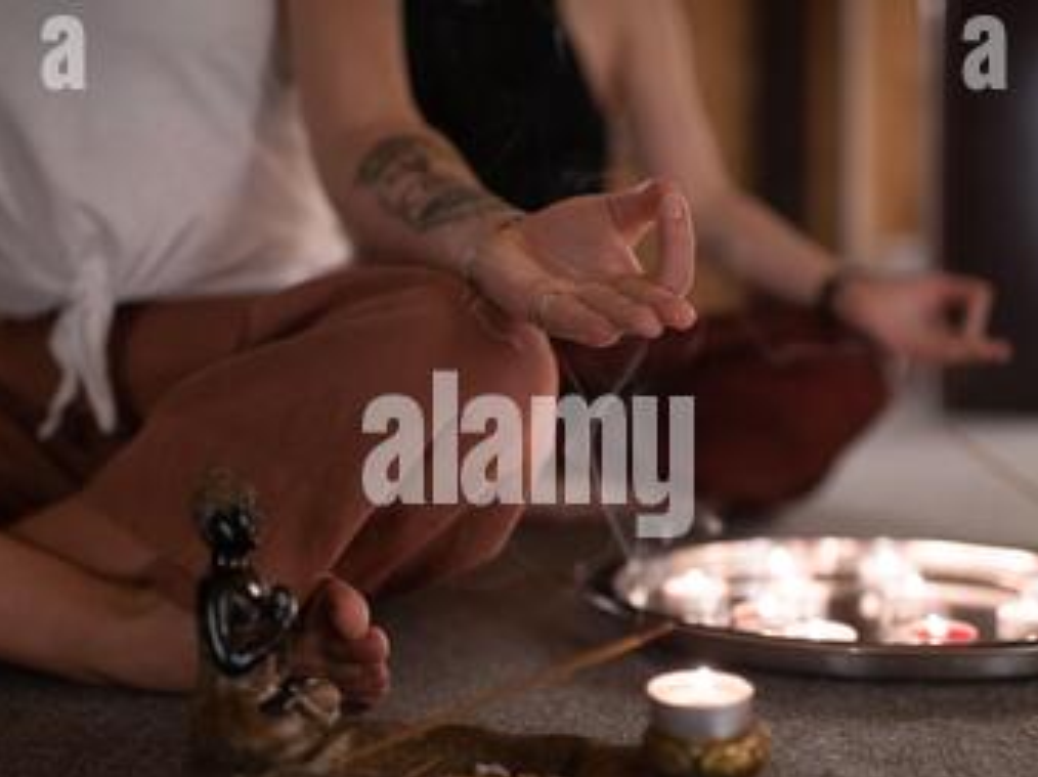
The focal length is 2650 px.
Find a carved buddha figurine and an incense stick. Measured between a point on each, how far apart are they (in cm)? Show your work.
Carved buddha figurine: pixel (250, 649), depth ≈ 93.2 cm
Incense stick: pixel (517, 689), depth ≈ 101.8 cm
Gap in the image plane ≈ 9.6 cm
Depth gap = 101.8 − 93.2 = 8.6 cm
Total distance = √(gap in the image plane² + depth gap²) = √(9.6² + 8.6²) = 12.9 cm
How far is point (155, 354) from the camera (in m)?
1.19
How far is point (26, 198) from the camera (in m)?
1.20
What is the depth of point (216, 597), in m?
0.93
